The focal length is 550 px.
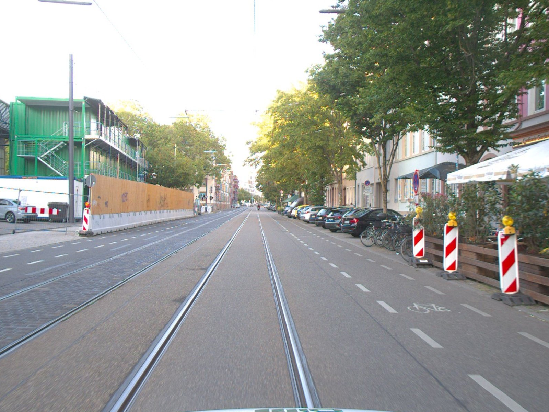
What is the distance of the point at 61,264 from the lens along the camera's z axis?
14.0m

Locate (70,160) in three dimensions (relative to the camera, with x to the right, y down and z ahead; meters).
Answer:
(-13.86, -2.97, 37.57)

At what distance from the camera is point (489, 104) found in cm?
1594

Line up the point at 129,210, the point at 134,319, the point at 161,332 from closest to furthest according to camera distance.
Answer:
the point at 161,332 < the point at 134,319 < the point at 129,210

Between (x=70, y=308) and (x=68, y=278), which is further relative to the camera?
(x=68, y=278)

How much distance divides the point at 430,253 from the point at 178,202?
46698 mm

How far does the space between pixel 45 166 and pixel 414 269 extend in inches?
1413

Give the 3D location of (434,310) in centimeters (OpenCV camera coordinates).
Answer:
(242, 151, 840)

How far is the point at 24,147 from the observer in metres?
42.5

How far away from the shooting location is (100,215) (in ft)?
96.8

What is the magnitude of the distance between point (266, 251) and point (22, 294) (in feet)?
35.0

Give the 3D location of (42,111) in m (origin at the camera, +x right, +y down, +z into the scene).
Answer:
(-18.05, -6.99, 42.81)

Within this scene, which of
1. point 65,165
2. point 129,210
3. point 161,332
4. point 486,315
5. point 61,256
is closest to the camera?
point 161,332

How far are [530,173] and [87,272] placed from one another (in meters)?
9.32

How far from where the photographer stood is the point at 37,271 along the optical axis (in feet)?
41.9

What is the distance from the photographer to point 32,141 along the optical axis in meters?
40.4

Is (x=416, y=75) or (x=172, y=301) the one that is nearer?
(x=172, y=301)

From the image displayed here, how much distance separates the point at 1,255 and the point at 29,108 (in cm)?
2949

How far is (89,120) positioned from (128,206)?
1095 centimetres

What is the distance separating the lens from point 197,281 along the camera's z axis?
11.2 m

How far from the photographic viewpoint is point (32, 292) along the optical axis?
9.58 meters

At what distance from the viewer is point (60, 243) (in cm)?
2268
